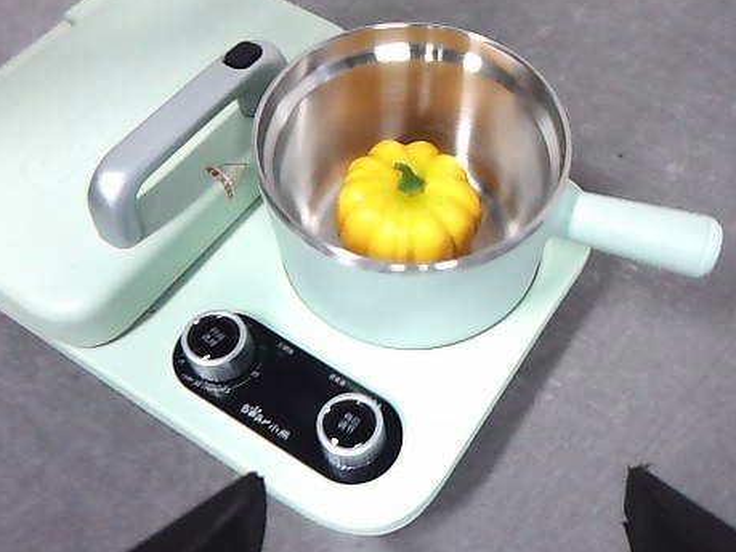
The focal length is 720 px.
Operator: In 3D, how far are the fingertips from the open steamer near (414, 180), in millimeters?
Robot: About 274mm
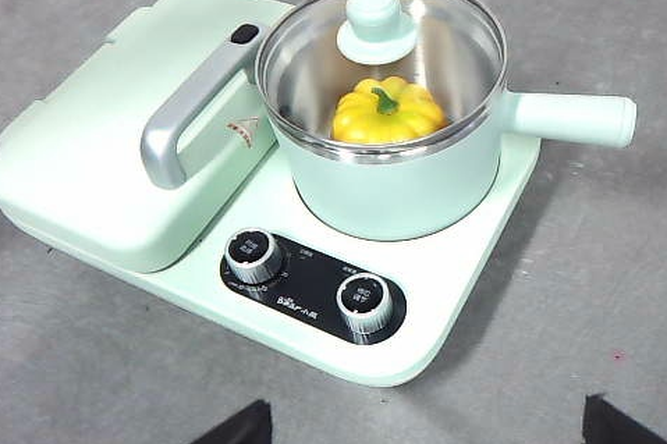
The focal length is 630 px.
Operator: In 3D, how far are the fingertips from the yellow-orange pumpkin near (386, 110), in millimeters?
Robot: About 328mm
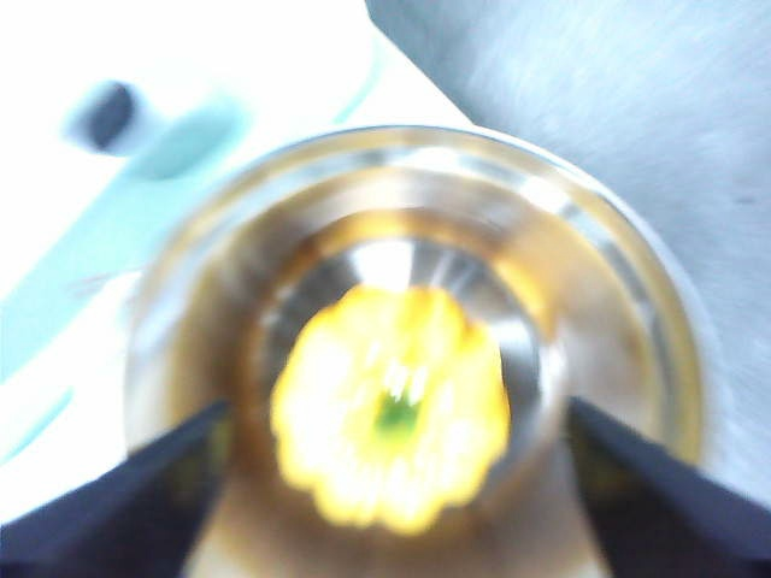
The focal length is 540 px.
Operator: In 3D, how far are the fingertips from the pumpkin near (387, 411), in millimeters?
Robot: About 45mm
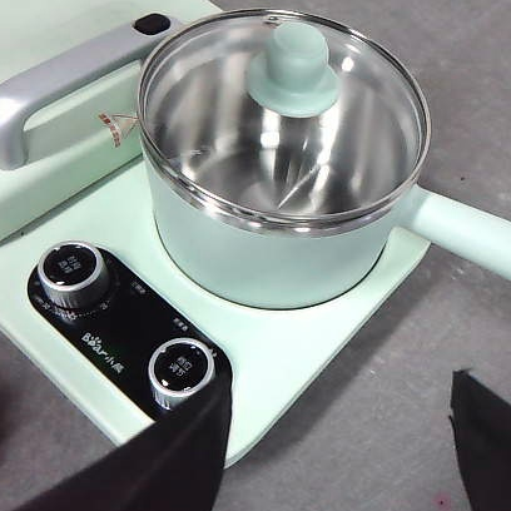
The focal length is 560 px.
Operator: In 3D, how far are the fingertips from the steamer near (269, 247), in millimeters?
Robot: About 168mm
